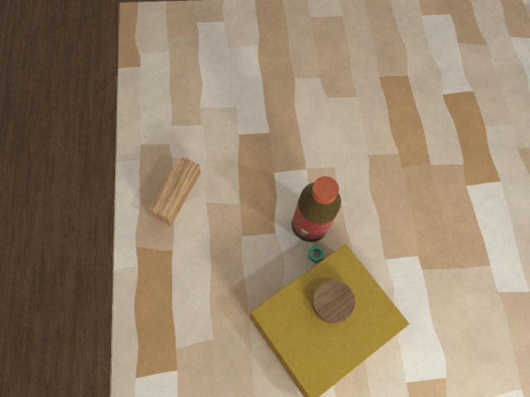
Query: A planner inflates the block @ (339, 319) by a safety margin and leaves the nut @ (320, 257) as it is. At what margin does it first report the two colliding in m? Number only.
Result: 0.006
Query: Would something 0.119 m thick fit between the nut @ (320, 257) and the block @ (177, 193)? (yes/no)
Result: Yes.
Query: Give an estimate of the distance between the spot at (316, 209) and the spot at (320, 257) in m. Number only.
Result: 0.103
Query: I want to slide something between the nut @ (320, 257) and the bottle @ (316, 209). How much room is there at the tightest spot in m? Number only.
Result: 0.008
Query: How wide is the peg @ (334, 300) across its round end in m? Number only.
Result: 0.050
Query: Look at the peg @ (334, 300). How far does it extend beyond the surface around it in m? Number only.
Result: 0.013
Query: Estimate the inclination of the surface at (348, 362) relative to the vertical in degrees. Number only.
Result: 90
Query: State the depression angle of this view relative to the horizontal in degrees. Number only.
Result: 68
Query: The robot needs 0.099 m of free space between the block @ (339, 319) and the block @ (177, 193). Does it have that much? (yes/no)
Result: Yes.
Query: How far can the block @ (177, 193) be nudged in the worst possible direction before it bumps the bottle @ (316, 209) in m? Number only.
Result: 0.147
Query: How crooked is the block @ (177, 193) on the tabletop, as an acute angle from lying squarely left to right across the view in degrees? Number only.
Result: 65
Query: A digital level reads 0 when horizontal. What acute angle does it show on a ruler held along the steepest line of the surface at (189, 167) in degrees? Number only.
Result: 0
